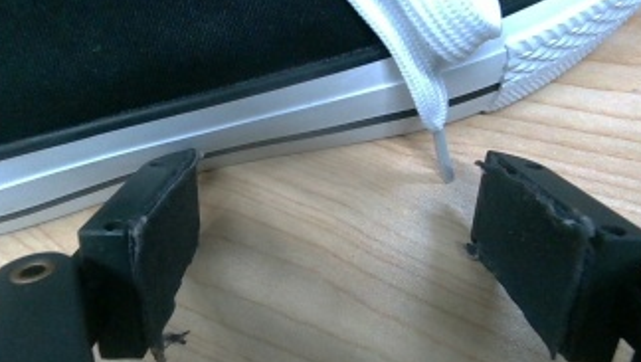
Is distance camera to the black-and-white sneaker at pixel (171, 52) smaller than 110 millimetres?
yes

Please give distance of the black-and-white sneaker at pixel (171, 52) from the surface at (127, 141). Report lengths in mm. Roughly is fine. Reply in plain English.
Around 24 millimetres, point to point.

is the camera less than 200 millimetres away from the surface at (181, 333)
yes

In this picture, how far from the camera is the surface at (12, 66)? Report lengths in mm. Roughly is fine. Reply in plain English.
Depth: 81 millimetres.

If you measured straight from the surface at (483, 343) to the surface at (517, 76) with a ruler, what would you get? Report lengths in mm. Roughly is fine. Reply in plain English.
Roughly 67 millimetres.

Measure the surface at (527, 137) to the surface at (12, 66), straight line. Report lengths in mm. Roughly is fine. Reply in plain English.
Looks like 129 millimetres.

